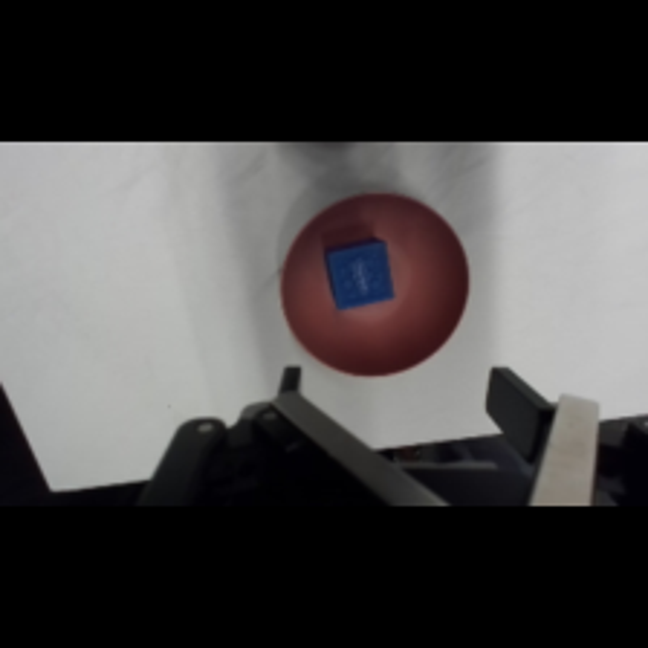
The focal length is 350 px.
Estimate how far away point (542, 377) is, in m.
0.415
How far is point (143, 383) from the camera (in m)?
0.418
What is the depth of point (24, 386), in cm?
41.9
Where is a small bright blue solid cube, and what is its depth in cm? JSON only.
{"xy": [360, 273], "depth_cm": 34.9}
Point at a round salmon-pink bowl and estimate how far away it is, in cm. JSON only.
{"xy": [423, 322], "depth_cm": 36.7}
